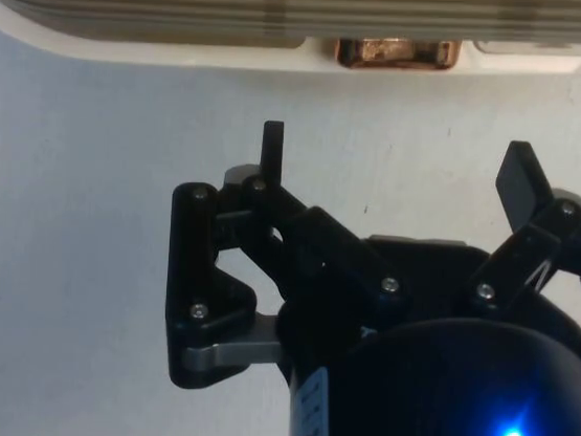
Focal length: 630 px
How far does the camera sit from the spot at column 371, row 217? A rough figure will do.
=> 42 centimeters
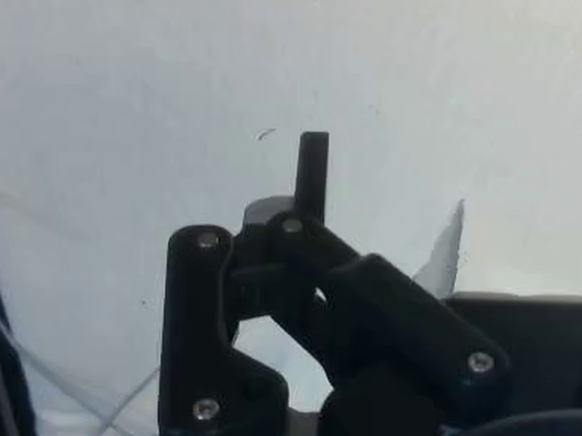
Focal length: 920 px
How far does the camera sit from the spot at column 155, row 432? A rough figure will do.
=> 89 centimeters
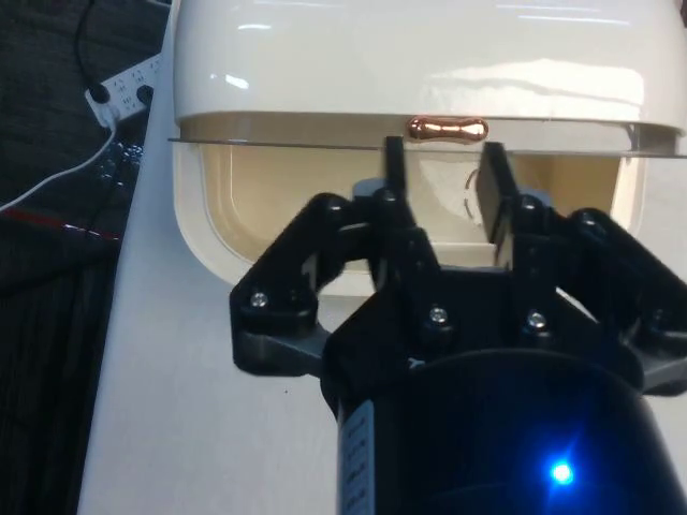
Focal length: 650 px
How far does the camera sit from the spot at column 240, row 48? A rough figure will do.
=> 35 centimeters
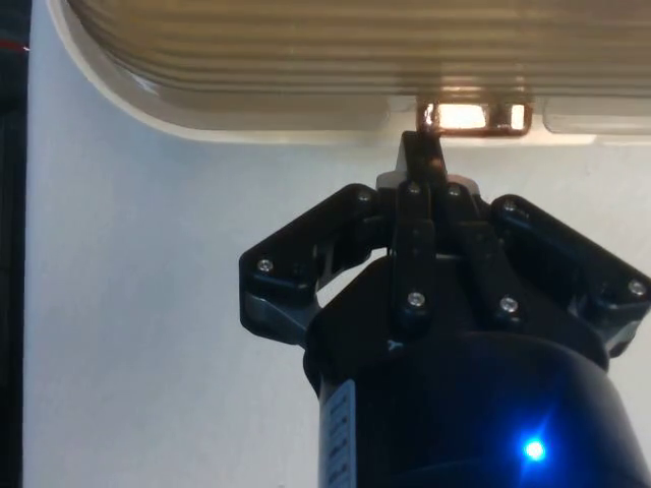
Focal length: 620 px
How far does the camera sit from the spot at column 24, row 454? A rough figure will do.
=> 54 centimeters
